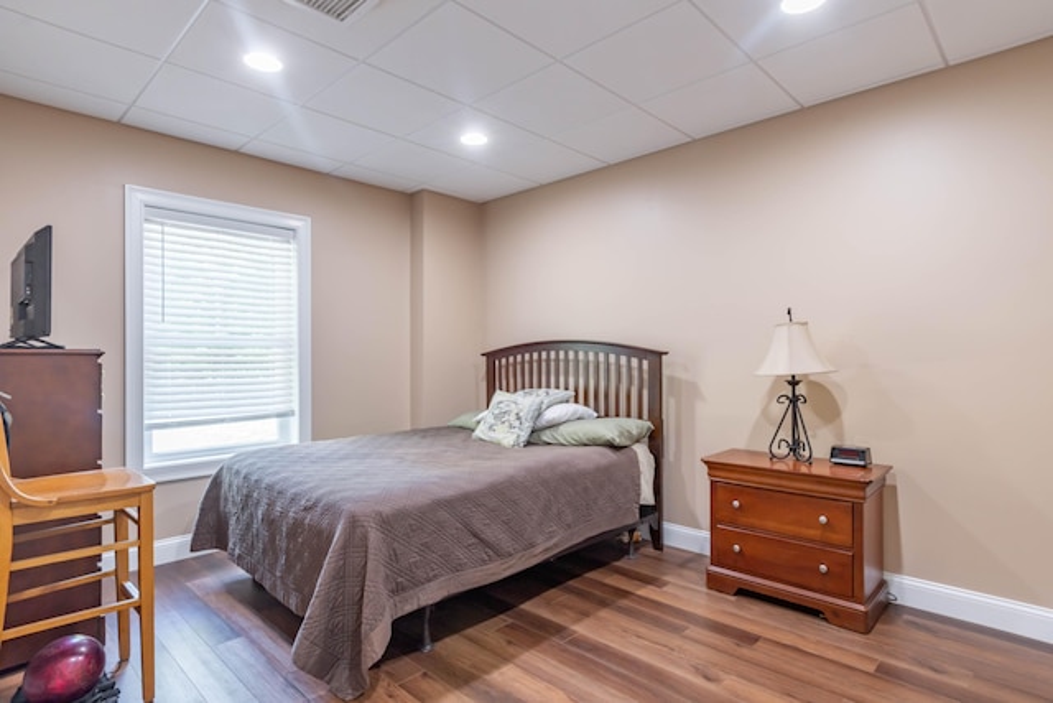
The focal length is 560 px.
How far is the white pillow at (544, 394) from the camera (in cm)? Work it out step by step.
Endpoints: (516, 392), (574, 393)
True span ~ 38.4 cm
Span in pixels = sqrt((574 - 516)**2 + (393 - 392)**2) = 58 px
Distance = focal length * true span / span in pixels = 560 * 38.4 / 58 = 370.8 cm
